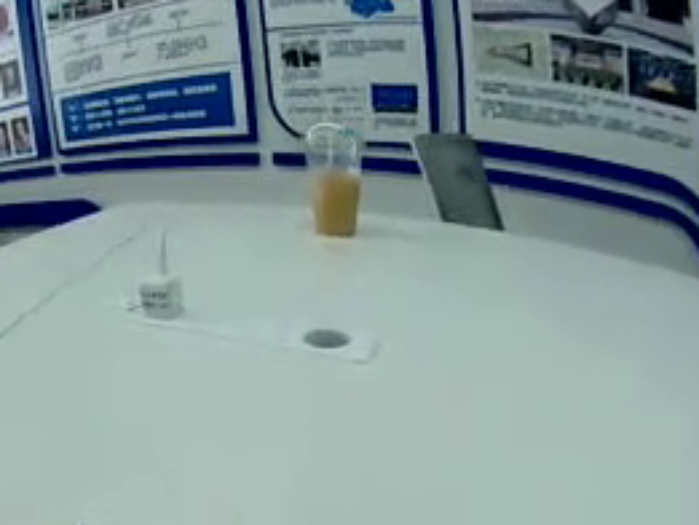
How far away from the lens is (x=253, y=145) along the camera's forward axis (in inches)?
94.27

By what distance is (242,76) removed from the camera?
2.310 m

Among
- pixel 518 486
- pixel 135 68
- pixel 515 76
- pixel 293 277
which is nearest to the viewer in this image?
pixel 518 486

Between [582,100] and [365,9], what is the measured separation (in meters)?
0.847

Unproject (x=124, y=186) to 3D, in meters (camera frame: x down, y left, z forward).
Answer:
(-0.421, 1.095, 2.680)

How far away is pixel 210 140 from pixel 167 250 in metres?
1.774

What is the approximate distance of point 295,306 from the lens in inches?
22.47

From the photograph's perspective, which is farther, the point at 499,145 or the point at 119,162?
the point at 119,162

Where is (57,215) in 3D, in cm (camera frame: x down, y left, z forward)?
(-33.2, 161.2, 290.4)

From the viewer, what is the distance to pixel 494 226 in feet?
4.545

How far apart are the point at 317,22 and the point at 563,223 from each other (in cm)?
118.2

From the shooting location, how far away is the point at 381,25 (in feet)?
6.758

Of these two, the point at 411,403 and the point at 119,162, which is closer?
the point at 411,403

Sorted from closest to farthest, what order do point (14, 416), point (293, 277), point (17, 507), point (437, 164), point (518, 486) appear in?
point (17, 507)
point (518, 486)
point (14, 416)
point (293, 277)
point (437, 164)

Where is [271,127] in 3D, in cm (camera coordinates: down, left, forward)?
(-57.7, 29.6, 234.0)

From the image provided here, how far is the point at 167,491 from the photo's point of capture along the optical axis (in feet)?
0.920

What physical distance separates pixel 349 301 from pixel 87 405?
1.001 ft

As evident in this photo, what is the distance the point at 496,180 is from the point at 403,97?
17.99 inches

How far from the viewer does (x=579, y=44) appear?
1.837m

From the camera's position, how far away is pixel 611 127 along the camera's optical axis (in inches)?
74.27

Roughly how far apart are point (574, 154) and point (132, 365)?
191.7 cm

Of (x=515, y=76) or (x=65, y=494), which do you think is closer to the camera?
(x=65, y=494)

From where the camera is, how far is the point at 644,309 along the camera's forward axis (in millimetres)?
669
